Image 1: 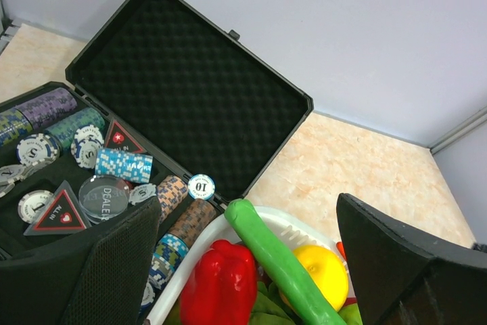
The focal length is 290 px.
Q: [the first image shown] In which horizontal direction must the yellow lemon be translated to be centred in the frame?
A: left
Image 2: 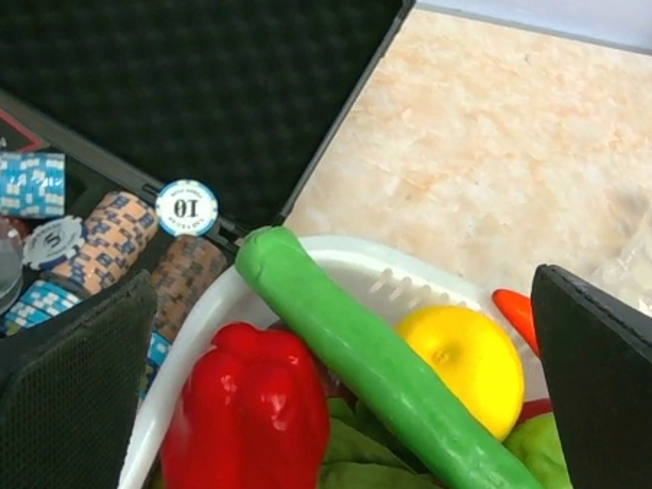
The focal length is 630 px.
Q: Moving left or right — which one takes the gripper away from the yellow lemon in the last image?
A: left
